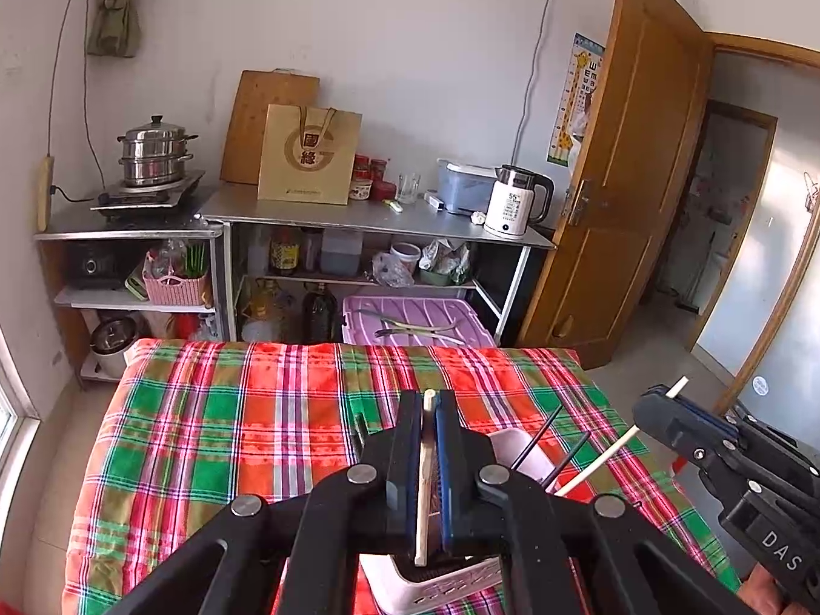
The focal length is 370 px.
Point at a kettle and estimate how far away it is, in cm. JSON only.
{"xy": [517, 201], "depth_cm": 118.7}
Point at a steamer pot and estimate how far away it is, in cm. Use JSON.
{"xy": [156, 153], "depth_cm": 86.1}
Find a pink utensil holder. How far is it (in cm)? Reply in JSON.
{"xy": [411, 586], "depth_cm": 20.0}
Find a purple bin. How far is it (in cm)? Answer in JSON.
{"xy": [433, 309], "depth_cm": 151.5}
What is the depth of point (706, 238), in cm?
309.5
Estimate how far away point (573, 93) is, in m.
1.488
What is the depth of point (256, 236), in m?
1.273
